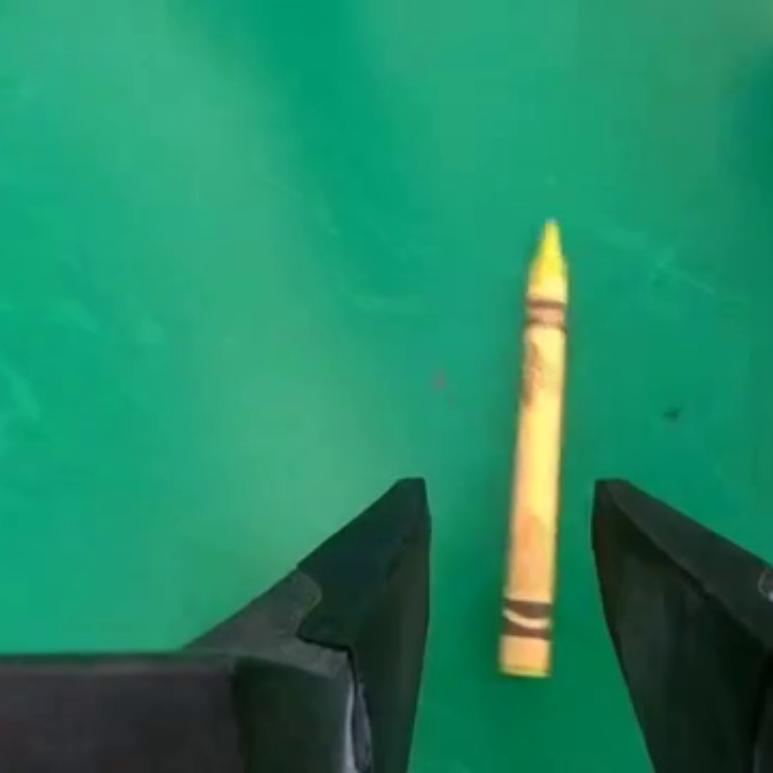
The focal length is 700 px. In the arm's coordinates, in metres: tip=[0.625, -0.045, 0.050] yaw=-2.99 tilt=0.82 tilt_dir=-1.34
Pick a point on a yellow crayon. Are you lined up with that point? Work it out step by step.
Yellow crayon: pixel (529, 593)
Spot straight below the gripper: (511, 561)
Offset right in the picture ≈ 0.003 m
Offset up in the picture ≈ -0.007 m
Picture right, in the arm's axes = (cos(yaw), sin(yaw)) = (cos(-2.99), sin(-2.99)) = (-0.989, -0.151)
Picture up, in the arm's axes = (-sin(yaw), cos(yaw)) = (0.151, -0.989)
Move = offset right × picture right + offset up × picture up = 0.003 × (-0.989, -0.151) + (-0.007) × (0.151, -0.989) = (-0.004, 0.006) m
Goal = tip + move = (0.625, -0.045) + (-0.004, 0.006) = (0.621, -0.039) m
Distance to move = √((-0.004)² + 0.006²) = 0.007 m
Lined up (within 0.02 m)? 0.007 < 0.02, so yes
